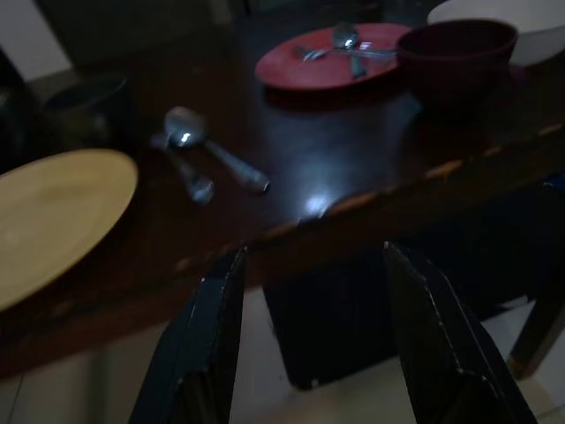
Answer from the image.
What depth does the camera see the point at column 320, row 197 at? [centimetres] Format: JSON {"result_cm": 27.4}
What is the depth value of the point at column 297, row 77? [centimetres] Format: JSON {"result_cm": 46.0}
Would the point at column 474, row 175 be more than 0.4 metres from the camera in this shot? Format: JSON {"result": false}
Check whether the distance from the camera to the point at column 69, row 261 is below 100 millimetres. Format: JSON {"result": false}
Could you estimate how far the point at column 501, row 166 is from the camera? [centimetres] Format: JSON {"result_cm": 28.2}
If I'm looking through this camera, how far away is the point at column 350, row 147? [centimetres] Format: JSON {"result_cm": 32.0}
